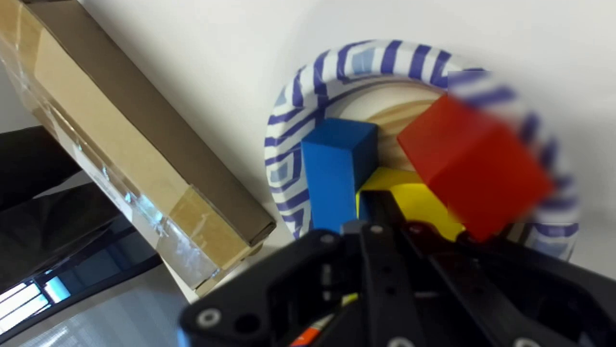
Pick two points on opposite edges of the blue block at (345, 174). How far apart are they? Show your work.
Real size ≈ 3.4 cm
Endpoints: (305, 175), (371, 174)
Size in pixels = √((371 − 305)² + (175 − 174)²) = 66 px
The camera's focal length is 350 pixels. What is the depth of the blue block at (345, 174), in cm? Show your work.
Distance = focal length × real size / size in pixels = 350 × 3.4 / 66 = 18.0 cm
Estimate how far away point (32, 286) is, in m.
2.743
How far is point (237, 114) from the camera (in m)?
0.253
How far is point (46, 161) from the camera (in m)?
1.005
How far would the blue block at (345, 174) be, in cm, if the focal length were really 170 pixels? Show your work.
Distance = focal length × real size / size in pixels = 170 × 3.4 / 66 = 8.8 cm
